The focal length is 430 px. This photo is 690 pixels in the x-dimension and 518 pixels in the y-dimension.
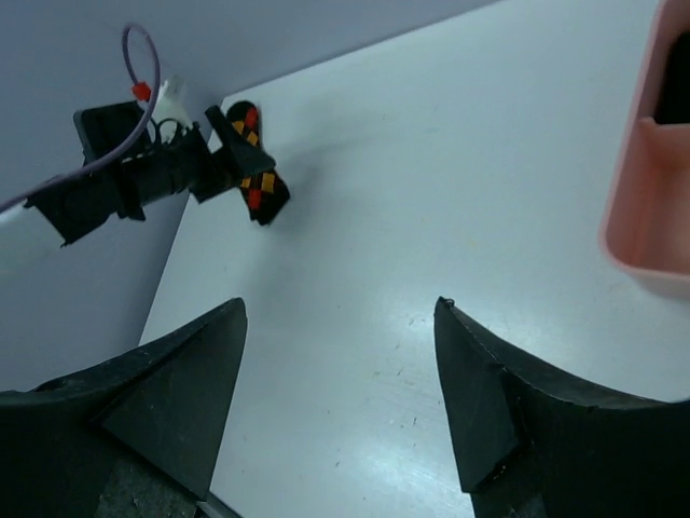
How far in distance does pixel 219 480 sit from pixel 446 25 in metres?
0.70

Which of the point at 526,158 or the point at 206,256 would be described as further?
the point at 206,256

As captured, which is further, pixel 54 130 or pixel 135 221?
pixel 135 221

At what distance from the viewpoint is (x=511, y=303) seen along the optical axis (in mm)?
405

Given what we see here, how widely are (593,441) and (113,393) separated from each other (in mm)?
72

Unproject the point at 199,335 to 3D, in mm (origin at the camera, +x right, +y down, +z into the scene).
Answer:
(-39, 20, 107)

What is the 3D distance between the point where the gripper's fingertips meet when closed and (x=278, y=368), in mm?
454

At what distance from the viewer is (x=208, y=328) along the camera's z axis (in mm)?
113

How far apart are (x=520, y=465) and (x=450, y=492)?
36.7 centimetres

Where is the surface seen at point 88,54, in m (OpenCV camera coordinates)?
(-0.499, -0.382, 0.790)

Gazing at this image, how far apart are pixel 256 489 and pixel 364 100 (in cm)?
55.8

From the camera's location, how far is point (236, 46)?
2.513ft

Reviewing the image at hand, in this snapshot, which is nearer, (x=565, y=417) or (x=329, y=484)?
(x=565, y=417)

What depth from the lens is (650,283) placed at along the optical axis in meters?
0.31

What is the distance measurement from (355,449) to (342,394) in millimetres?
62

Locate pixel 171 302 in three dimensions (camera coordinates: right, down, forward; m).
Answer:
(-0.348, 0.088, 0.809)

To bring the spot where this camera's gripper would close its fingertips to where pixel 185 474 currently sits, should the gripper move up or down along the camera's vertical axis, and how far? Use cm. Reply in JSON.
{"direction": "down", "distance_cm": 3.2}

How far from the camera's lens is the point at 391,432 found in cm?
44.0

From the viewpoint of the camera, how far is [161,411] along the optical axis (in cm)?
8.5

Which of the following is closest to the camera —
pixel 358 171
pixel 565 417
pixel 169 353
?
pixel 565 417

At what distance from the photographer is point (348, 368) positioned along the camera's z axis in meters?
0.50

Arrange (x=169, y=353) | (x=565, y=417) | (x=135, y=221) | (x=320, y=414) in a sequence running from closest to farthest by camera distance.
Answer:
1. (x=565, y=417)
2. (x=169, y=353)
3. (x=320, y=414)
4. (x=135, y=221)

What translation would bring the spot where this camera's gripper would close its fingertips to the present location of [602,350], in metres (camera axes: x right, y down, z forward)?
(0.210, 0.058, 0.196)

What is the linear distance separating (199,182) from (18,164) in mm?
406

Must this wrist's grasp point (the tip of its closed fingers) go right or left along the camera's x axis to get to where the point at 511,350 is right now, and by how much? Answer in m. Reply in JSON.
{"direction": "right", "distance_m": 0.042}

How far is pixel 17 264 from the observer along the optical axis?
42.5 centimetres

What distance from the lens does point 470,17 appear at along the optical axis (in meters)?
0.56
